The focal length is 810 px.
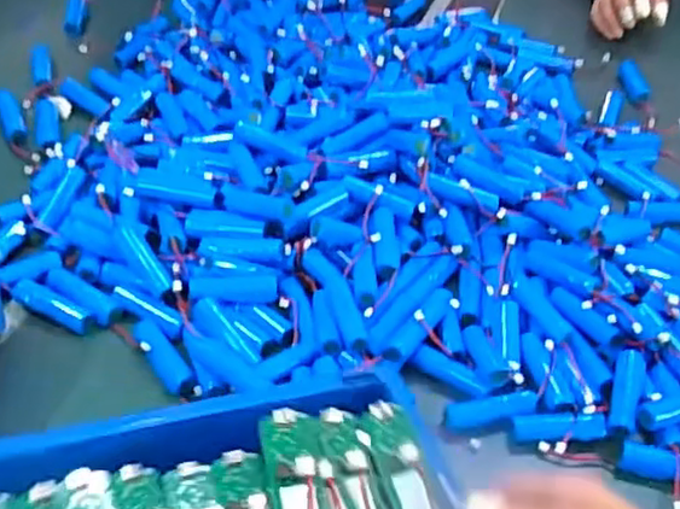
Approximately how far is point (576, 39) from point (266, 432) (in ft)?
2.490

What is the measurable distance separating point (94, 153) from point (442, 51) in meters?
0.403

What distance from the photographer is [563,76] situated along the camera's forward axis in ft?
2.955

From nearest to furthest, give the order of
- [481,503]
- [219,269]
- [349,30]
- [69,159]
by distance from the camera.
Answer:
[481,503] < [219,269] < [69,159] < [349,30]

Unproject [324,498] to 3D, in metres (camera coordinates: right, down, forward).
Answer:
(-0.008, 0.126, 0.410)

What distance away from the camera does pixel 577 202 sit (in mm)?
715

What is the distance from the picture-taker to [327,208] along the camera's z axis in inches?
27.44

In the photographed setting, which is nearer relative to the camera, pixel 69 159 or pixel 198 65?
pixel 69 159

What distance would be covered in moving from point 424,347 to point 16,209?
367 mm

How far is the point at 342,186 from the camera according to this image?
2.284ft

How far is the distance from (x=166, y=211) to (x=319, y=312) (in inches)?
6.63

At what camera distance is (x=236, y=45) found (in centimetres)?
88.4

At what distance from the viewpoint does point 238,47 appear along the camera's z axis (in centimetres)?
88.2

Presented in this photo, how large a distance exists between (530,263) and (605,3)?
1.496ft

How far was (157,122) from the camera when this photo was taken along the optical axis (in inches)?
31.60

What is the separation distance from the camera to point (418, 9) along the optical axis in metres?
1.044

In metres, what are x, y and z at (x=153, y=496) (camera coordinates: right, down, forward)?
(-0.095, 0.125, 0.415)

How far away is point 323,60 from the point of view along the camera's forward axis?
2.736 feet

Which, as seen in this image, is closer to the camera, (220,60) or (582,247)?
(582,247)

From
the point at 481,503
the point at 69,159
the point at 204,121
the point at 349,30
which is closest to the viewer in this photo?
the point at 481,503

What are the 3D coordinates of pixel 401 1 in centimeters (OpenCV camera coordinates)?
(7.8, -31.4, 102.3)

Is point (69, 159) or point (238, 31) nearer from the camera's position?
point (69, 159)

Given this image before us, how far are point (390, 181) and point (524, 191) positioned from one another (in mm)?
119
